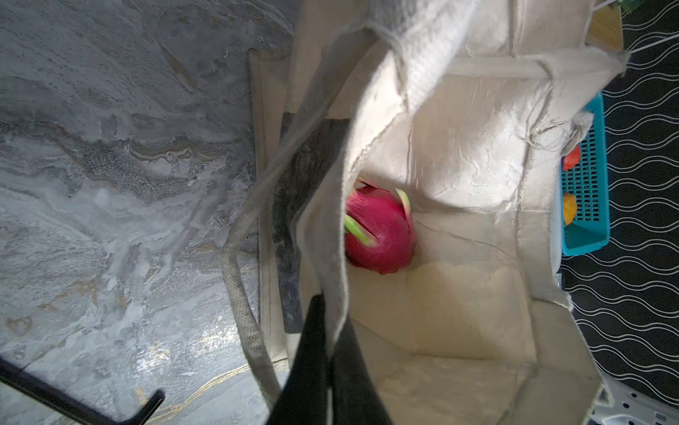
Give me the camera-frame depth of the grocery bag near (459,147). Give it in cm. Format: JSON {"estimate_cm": 24.5}
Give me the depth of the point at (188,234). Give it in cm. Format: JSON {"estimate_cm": 25.4}
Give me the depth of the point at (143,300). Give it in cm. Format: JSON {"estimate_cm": 23.5}
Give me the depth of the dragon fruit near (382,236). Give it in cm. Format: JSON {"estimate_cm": 25.2}
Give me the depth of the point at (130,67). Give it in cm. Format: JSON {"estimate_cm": 24.2}
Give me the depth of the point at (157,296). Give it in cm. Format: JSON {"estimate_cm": 24.0}
